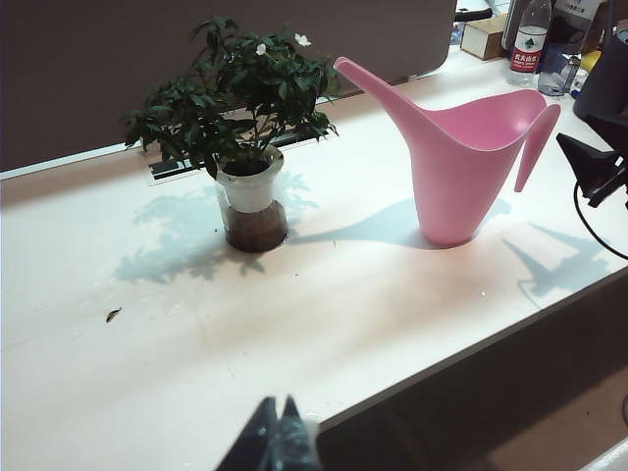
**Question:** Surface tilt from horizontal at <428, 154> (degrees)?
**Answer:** approx. 74 degrees

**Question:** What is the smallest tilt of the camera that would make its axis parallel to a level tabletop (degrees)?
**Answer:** approx. 42 degrees

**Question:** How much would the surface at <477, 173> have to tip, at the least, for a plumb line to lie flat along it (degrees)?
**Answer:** approx. 9 degrees

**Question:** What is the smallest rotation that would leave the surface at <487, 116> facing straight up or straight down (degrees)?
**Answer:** approx. 48 degrees

